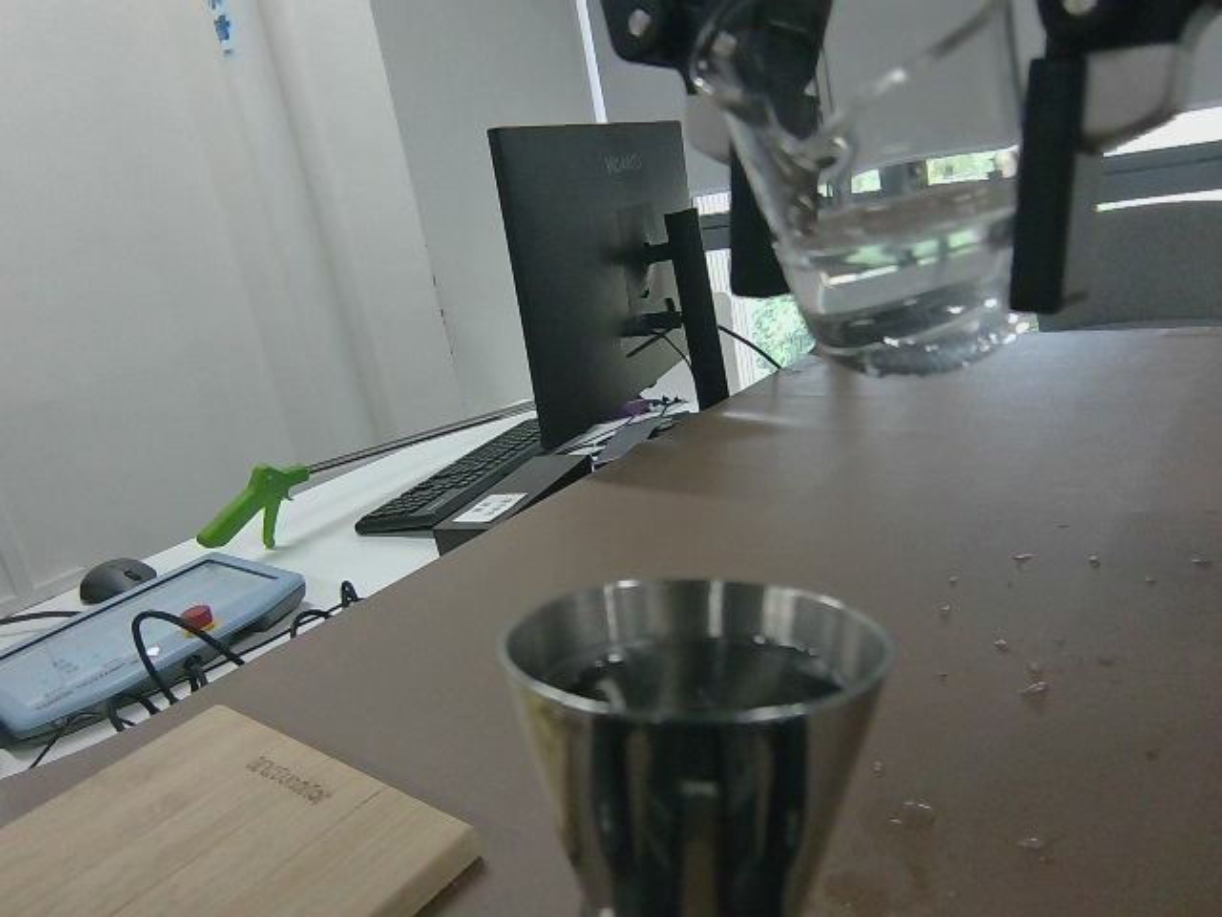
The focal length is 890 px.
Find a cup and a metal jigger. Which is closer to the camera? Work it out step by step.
Cup: pixel (884, 190), depth ≈ 11.7 cm
Metal jigger: pixel (694, 711), depth ≈ 17.0 cm
Depths: 11.7 < 17.0
Closer: cup
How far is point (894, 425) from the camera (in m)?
0.891
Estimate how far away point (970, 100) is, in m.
0.112
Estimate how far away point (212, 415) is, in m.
2.571
